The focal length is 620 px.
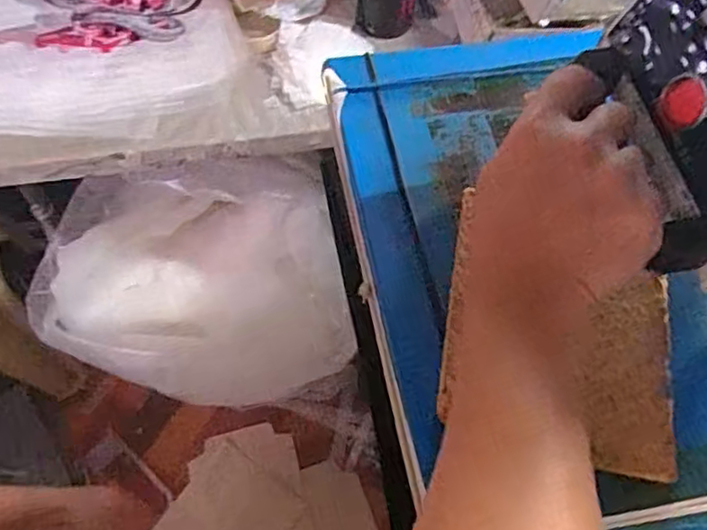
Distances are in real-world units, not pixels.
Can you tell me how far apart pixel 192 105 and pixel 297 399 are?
73.0 centimetres

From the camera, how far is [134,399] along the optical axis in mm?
1263

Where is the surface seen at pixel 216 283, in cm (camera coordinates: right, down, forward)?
(-24.3, 3.3, 109.8)

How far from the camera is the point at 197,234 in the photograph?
1.101m

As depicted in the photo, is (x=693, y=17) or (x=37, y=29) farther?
(x=37, y=29)

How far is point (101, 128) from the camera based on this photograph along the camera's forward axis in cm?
75.9

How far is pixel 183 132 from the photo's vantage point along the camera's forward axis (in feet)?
2.508

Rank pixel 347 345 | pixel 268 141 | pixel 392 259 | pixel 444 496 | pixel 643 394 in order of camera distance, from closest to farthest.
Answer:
1. pixel 444 496
2. pixel 643 394
3. pixel 392 259
4. pixel 268 141
5. pixel 347 345

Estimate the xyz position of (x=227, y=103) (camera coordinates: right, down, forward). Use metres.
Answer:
(-0.164, -0.210, 0.794)

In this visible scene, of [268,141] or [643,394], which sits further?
[268,141]

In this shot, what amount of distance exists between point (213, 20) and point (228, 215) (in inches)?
13.81

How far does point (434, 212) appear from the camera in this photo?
443mm

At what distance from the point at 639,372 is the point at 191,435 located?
3.520 ft

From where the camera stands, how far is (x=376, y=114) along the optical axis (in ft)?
1.565

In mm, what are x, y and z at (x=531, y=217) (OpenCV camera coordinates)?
(84, -23, 293)

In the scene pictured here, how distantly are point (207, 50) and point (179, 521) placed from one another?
90.9 centimetres

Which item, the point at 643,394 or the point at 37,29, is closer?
the point at 643,394

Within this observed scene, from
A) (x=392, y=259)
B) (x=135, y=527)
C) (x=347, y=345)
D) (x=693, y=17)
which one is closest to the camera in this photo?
(x=693, y=17)

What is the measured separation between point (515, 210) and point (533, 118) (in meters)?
0.047

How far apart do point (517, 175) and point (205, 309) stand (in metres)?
0.870

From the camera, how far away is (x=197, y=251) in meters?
1.104

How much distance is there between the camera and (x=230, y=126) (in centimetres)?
76.8

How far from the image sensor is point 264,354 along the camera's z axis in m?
0.938
